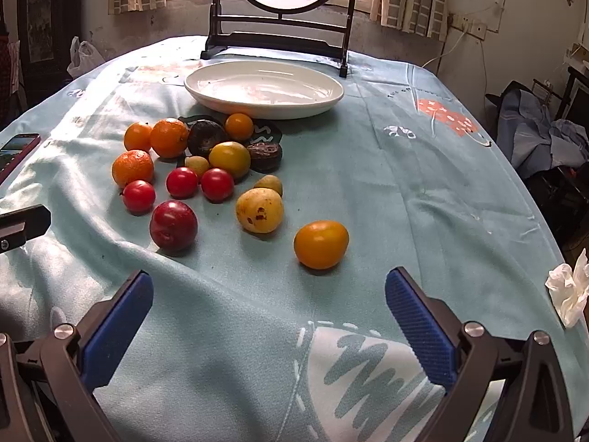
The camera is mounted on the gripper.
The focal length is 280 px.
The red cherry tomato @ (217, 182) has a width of 3.1 cm.
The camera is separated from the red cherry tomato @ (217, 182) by 25.3 cm.
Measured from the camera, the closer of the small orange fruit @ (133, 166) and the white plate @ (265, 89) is the small orange fruit.
